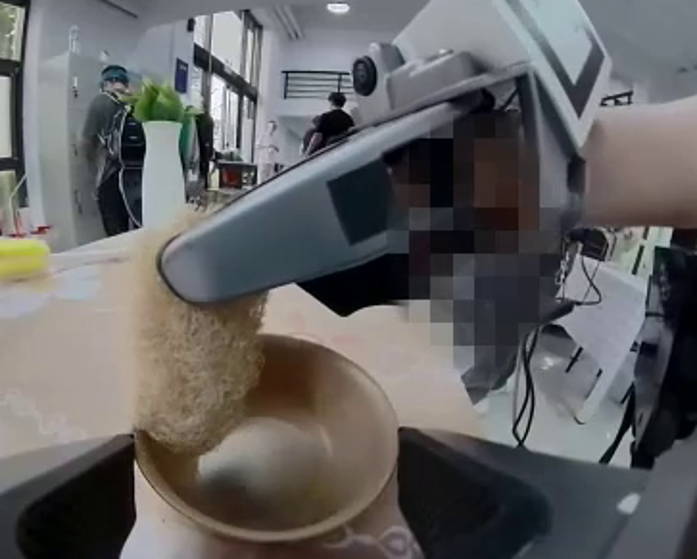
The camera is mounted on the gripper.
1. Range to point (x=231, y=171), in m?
3.885
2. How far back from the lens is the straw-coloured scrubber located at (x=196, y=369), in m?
0.103
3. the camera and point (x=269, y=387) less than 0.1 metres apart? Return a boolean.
False
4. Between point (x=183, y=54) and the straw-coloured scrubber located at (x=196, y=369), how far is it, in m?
4.728
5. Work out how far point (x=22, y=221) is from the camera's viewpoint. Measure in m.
1.350
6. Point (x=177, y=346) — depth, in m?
0.101
